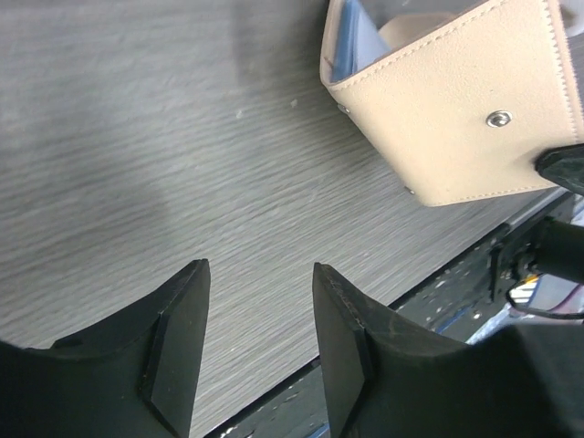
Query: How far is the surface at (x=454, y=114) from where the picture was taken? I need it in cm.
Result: 17.5 cm.
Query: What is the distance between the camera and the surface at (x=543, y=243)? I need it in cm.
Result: 45.7 cm.
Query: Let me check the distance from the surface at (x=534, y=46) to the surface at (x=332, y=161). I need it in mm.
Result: 115 mm.
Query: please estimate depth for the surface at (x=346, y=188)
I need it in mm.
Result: 252 mm.
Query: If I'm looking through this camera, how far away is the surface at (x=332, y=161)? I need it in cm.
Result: 23.8 cm.
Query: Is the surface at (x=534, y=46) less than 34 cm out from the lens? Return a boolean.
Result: True
